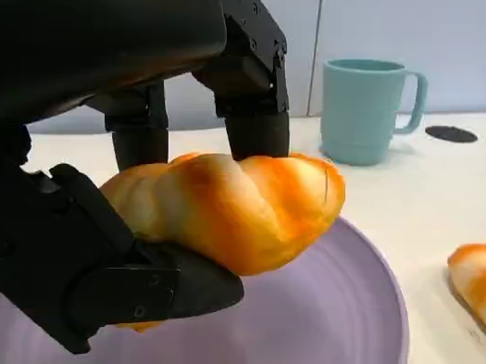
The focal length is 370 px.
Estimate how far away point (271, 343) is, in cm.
16.9
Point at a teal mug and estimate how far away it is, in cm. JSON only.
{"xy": [363, 89], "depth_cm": 32.1}
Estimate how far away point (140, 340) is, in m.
0.169
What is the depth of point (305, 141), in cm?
41.1
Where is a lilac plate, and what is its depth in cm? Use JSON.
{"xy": [330, 309], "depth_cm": 18.6}
